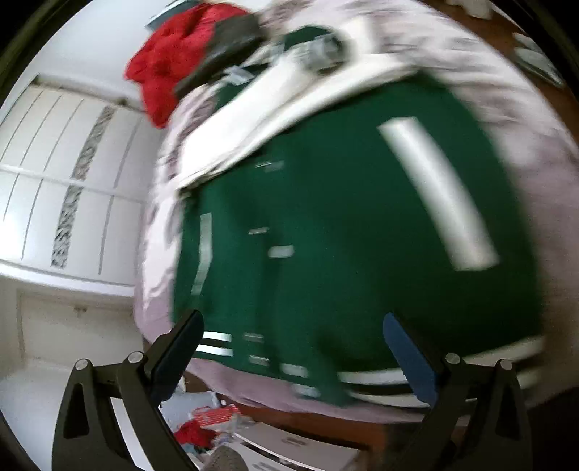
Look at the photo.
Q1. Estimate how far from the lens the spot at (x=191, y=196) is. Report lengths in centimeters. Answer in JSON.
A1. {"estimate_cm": 44}

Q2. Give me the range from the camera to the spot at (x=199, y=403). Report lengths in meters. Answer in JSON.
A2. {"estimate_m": 1.04}

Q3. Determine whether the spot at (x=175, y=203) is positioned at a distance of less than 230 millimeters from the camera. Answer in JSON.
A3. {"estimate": false}

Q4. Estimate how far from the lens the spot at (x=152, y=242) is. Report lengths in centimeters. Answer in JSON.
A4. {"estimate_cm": 65}

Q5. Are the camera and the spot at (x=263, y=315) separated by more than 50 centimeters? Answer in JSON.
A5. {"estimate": false}

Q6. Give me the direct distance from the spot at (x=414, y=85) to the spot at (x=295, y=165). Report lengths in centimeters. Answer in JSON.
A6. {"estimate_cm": 17}

